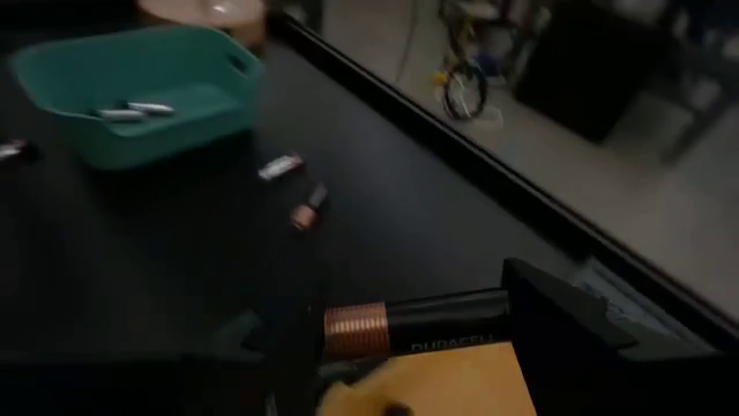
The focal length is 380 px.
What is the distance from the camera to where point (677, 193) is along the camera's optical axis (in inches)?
79.77

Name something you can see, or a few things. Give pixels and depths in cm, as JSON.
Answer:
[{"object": "yellow tray", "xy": [450, 387], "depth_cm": 21.5}]

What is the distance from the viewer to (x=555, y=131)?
221.0cm

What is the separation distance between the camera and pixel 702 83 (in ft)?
7.482

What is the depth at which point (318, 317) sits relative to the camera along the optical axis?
0.290 feet

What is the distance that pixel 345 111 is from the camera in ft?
1.334

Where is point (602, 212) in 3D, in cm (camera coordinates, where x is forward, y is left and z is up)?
(177.0, -107.9, -0.9)

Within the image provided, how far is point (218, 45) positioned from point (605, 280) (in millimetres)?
383

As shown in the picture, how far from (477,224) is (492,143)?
69.13 inches

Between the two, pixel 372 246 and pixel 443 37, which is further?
pixel 443 37

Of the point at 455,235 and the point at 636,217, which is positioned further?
the point at 636,217

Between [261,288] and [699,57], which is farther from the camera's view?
[699,57]

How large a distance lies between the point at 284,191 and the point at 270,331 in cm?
25.2

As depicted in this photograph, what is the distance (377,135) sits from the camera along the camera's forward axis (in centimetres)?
38.6

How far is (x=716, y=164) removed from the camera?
2.333 meters

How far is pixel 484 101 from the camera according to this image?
6.368ft

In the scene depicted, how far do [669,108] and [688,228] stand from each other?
1.195 meters

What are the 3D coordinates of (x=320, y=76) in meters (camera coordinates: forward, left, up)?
(0.448, 0.063, 0.158)
